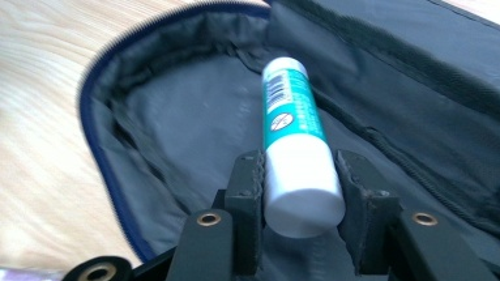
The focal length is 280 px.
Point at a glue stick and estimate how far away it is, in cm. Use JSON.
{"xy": [304, 209], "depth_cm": 8.6}
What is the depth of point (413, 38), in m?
0.116
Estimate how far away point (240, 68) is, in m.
0.179
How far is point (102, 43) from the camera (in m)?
0.238
